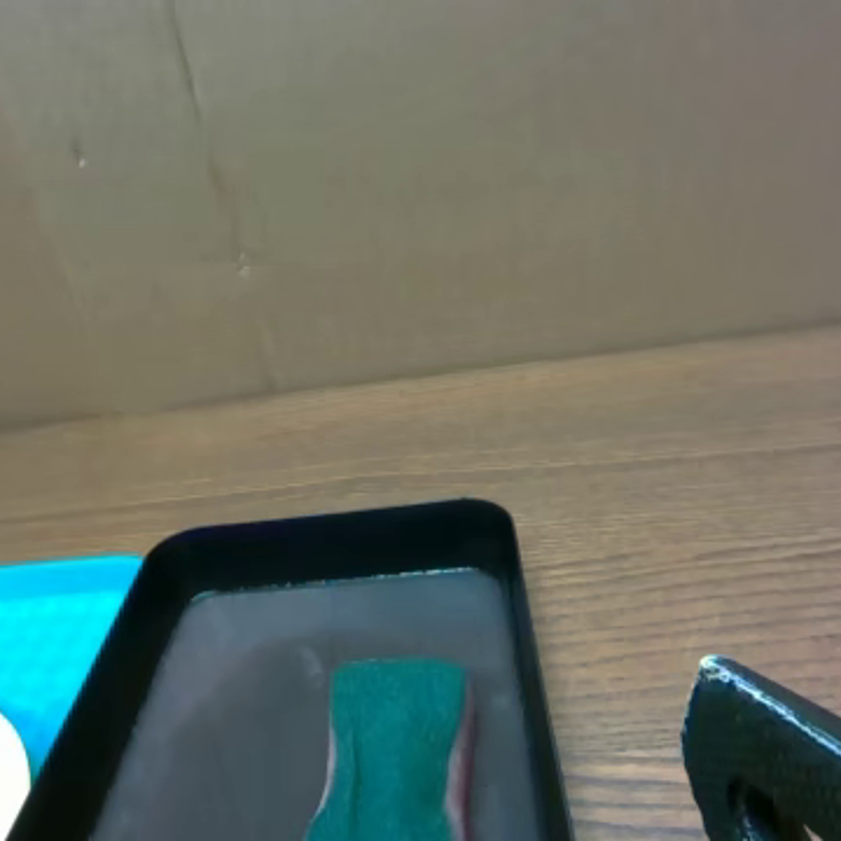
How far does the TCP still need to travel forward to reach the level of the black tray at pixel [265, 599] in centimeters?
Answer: 25.5 cm
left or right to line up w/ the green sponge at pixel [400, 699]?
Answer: right
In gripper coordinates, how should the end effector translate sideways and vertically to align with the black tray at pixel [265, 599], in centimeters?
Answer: 3.0 cm to the left and 18.4 cm down
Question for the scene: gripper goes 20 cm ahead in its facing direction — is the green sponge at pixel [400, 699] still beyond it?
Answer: no
